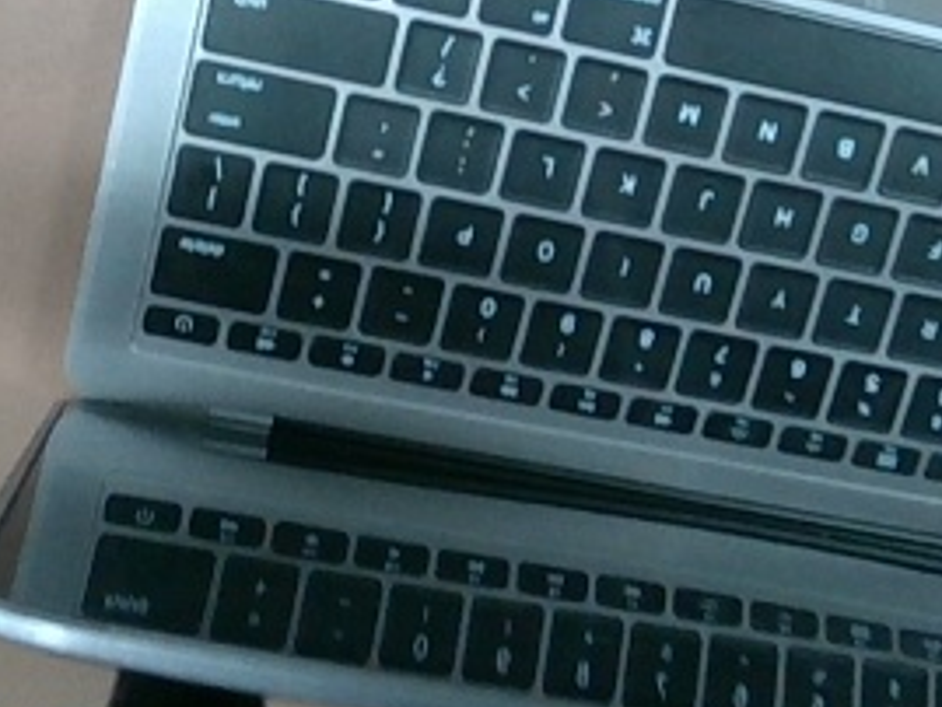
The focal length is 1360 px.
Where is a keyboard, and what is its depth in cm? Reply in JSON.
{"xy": [488, 173], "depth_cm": 29.9}
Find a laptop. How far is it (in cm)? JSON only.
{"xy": [744, 236], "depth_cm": 30.6}
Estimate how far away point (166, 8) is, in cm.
28.8
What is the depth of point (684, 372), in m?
0.31
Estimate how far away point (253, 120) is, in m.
0.29
